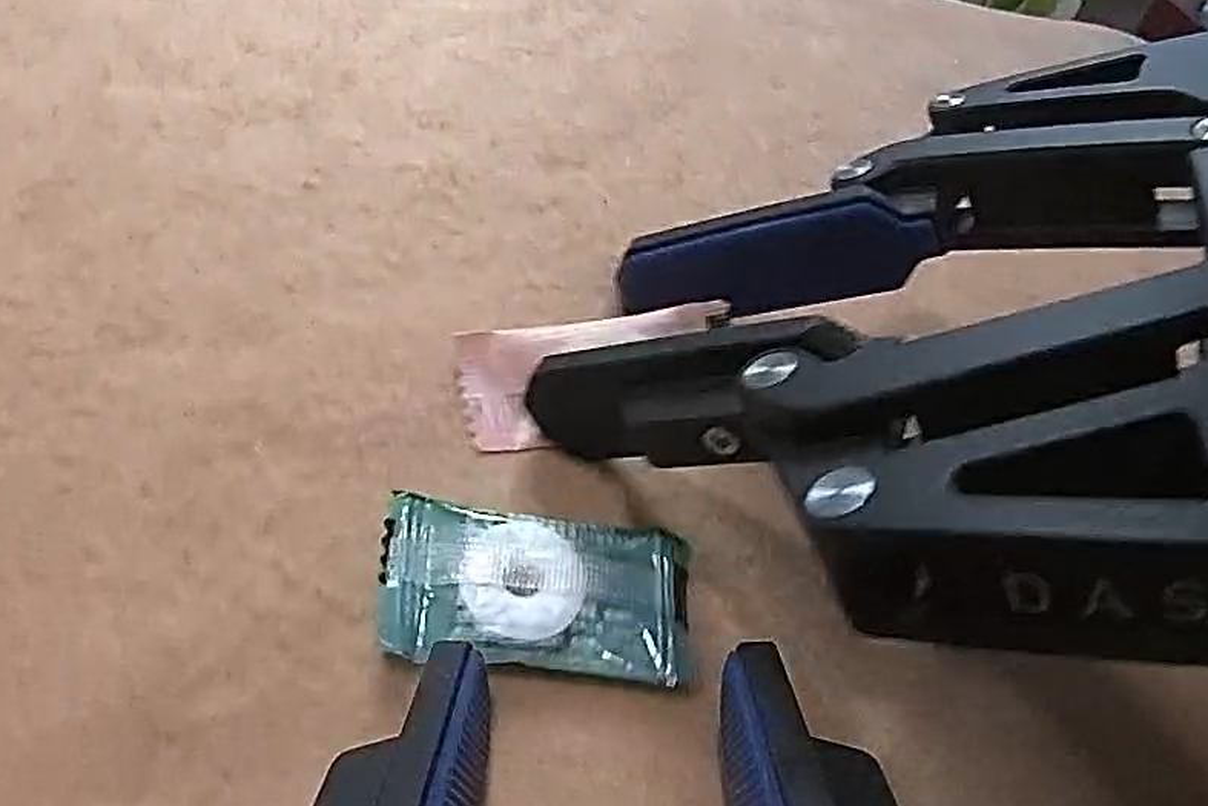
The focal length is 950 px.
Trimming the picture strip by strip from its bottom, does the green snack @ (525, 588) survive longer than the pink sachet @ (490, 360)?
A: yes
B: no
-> B
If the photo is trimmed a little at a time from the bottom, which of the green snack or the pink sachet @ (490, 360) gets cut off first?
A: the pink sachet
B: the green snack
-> B
